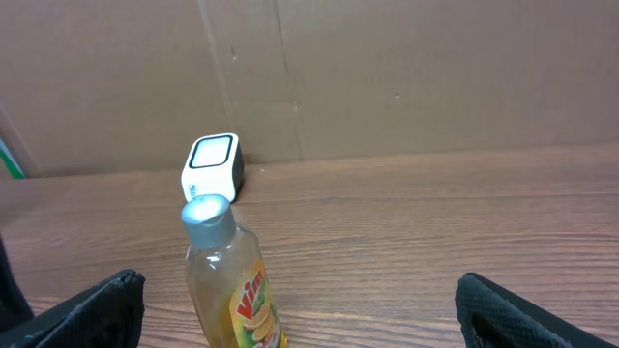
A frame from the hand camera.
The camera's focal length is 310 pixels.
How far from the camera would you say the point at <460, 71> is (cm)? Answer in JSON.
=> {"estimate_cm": 52.7}
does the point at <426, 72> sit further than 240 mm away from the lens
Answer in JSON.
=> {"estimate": true}
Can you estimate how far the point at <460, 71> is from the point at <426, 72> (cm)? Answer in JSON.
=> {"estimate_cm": 5.6}
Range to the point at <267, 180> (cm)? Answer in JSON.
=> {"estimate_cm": 60.2}
